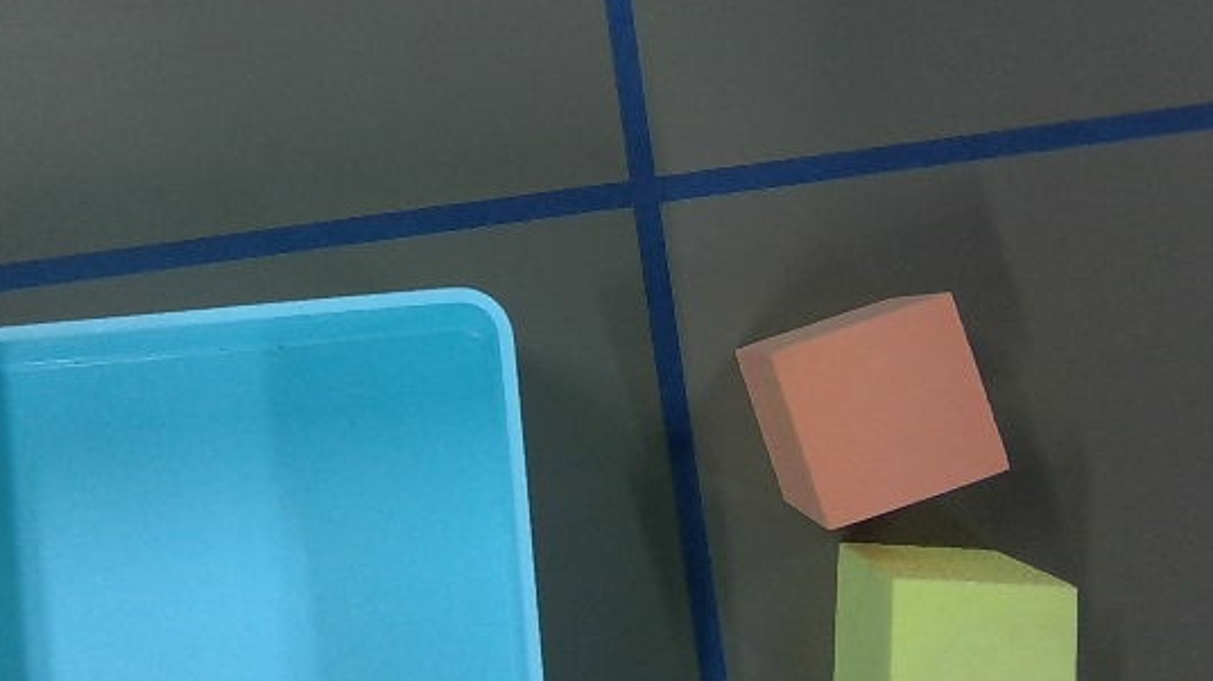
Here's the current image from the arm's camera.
Operator: How much jaw opening does the orange cube require (metres)? Answer in a sentence.
Robot: Width-wise, the orange cube comes in at 0.075 m.
